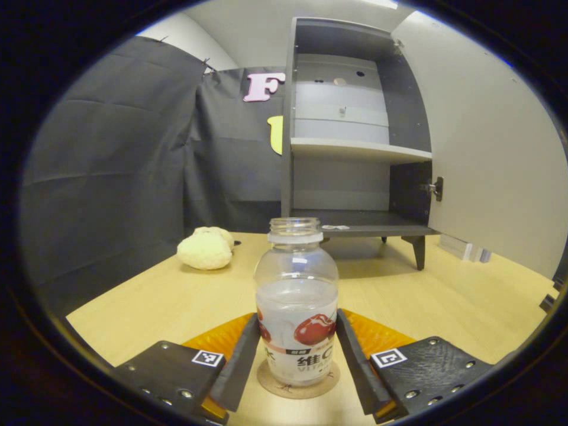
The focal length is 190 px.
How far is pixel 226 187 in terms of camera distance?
1.011ft

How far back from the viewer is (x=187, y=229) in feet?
1.026

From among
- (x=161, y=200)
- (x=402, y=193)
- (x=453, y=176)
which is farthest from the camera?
(x=161, y=200)

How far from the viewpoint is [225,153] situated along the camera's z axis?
0.305 metres

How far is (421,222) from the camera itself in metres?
0.123

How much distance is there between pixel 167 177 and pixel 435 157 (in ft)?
1.130

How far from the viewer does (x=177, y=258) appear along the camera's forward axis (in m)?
0.154

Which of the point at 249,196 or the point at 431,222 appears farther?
the point at 249,196

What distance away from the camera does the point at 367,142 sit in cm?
10.0

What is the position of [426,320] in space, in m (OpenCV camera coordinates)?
(0.075, 0.066, 0.063)

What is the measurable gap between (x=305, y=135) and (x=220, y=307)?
0.182 m

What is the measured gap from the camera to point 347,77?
0.544 ft

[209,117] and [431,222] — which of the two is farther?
[209,117]

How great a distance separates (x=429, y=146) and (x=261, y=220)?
0.876ft

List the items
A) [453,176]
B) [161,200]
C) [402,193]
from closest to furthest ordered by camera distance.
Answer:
[453,176] < [402,193] < [161,200]

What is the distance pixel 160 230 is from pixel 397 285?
0.318 m

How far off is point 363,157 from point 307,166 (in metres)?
0.055

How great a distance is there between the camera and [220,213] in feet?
1.023

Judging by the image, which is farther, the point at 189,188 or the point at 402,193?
the point at 189,188

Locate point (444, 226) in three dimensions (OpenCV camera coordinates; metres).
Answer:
(0.102, 0.010, 0.088)

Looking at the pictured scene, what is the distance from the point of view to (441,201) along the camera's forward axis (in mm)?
91

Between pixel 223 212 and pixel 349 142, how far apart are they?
258 mm

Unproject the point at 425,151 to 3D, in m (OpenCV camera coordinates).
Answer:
(0.108, -0.055, 0.108)
